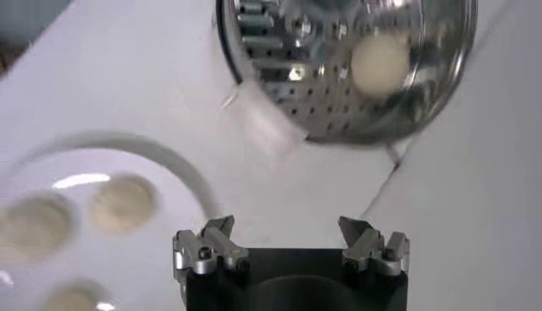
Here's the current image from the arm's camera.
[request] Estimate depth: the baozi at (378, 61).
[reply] 0.332 meters
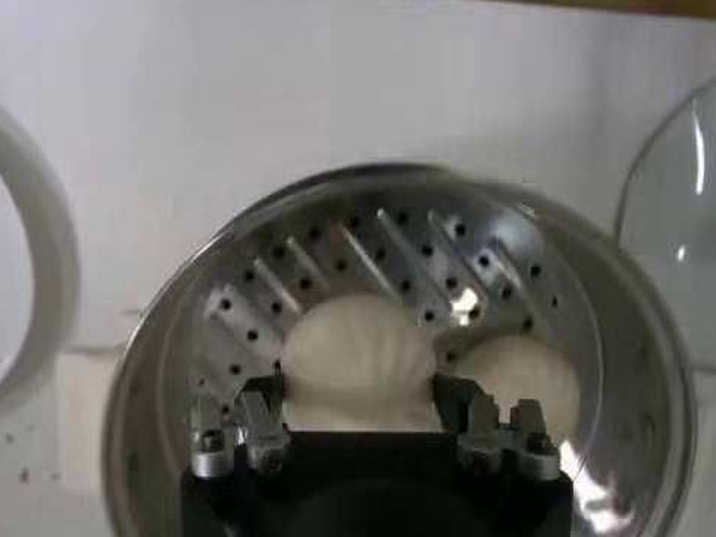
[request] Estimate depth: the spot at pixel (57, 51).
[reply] 0.380 meters
